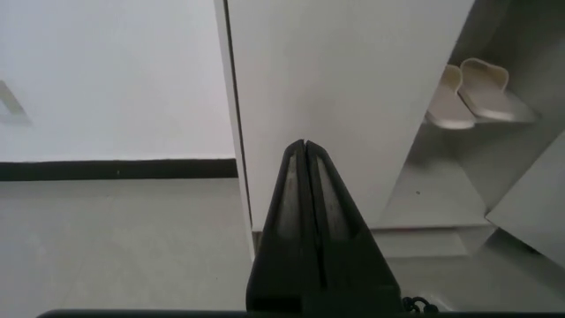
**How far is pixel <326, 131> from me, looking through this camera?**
The depth is 36.6 cm.

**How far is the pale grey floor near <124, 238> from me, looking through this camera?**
The depth is 66.9 cm.

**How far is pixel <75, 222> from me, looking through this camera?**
The depth is 69.9 cm.

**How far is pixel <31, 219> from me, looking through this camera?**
The depth is 70.6 cm.

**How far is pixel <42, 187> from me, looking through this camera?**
The depth is 76.9 cm.

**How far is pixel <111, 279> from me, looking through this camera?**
The depth is 60.5 cm.

